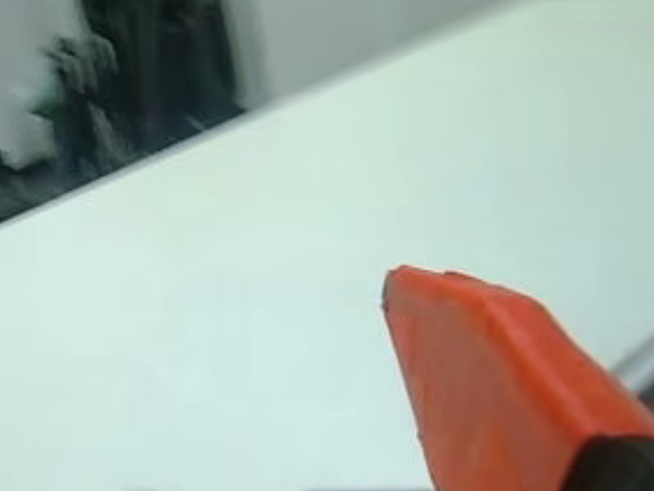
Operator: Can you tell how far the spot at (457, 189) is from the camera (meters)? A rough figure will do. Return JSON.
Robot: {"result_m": 0.52}
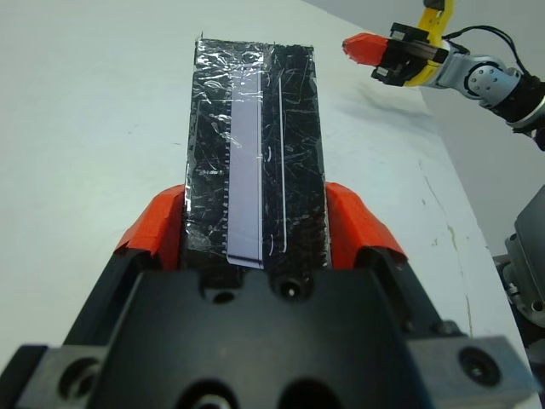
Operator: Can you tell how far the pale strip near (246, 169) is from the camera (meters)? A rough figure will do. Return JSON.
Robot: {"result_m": 0.11}
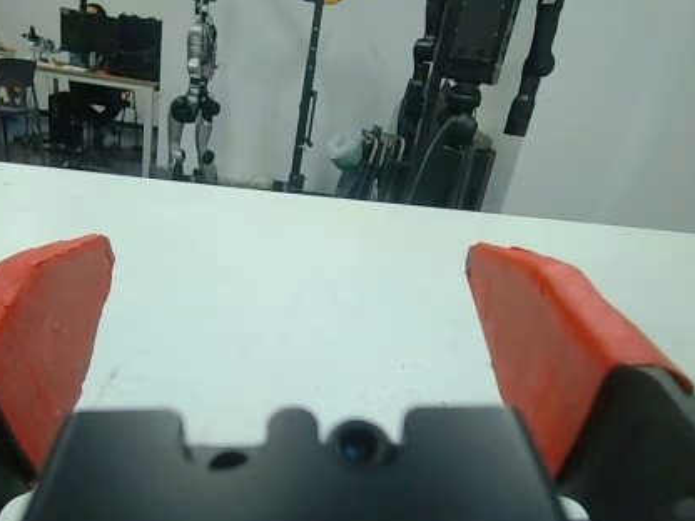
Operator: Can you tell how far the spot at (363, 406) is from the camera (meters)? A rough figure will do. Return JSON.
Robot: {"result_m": 0.26}
